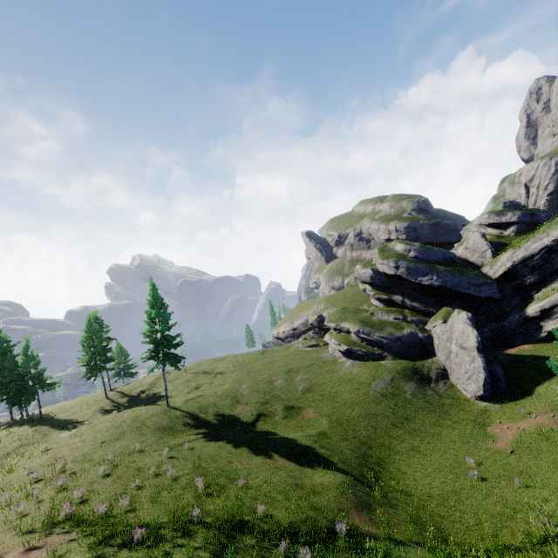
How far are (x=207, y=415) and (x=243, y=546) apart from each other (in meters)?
19.2

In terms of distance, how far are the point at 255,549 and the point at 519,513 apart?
1579 cm

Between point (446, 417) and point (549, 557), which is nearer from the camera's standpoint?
point (549, 557)

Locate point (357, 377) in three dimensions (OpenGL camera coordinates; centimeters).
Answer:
(968, -1228, -3462)

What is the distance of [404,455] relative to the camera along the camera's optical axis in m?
23.9

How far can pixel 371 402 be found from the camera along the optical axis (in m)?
30.5

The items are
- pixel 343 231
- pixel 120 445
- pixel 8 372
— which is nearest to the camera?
pixel 120 445

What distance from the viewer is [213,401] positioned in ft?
112

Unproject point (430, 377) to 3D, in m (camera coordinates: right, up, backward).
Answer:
(17.86, -11.58, -32.94)

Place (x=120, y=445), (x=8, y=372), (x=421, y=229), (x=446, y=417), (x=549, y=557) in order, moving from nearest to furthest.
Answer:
(x=549, y=557) < (x=120, y=445) < (x=446, y=417) < (x=8, y=372) < (x=421, y=229)

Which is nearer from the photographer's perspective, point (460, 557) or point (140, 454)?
point (460, 557)

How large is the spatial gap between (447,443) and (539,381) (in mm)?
11276

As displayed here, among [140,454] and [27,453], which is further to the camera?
[27,453]

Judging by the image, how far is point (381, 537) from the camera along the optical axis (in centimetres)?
1498

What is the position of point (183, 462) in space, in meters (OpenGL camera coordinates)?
(-7.39, -14.20, -21.59)

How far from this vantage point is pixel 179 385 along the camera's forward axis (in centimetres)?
4344

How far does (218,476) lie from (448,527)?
14937mm

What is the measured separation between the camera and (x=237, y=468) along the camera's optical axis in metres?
21.3

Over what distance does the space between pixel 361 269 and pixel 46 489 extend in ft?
137

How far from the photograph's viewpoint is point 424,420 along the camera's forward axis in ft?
89.7

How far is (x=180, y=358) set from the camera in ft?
109

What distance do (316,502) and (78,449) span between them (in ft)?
69.9

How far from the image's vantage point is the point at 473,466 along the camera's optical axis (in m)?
20.9
